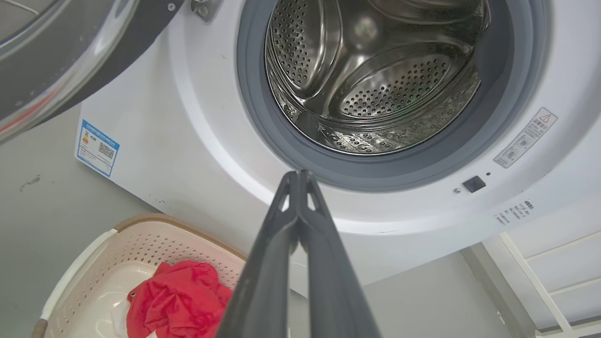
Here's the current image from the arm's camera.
Input: Of the surface at [205, 226] and the surface at [436, 329], which one is farther from the camera?
Output: surface at [436, 329]
Input: Straight-line distance, the surface at [243, 144] to the surface at [551, 237], in inches? Digits only.
Output: 75.5
Input: What is the depth value of the surface at [454, 93], in inches? Digits only.
Output: 24.6
Input: Based on this photo, what's the distance between the surface at [293, 101] and the surface at [454, 93], in inches? Digits only.
Output: 16.6
Input: What depth does the camera see the surface at [443, 130] at, in inches? Digits only.
Output: 14.9
Input: Would you say the surface at [293, 101] is behind the surface at [551, 237], depth-wise, from the camera's view?
Output: No.
Input: Looking at this photo, what's the depth of the surface at [243, 144], in inches? Digits only.
Output: 15.6
Input: how far is it the surface at [436, 329] to the surface at [443, 130]
Use inches. Digits only.
Output: 35.2
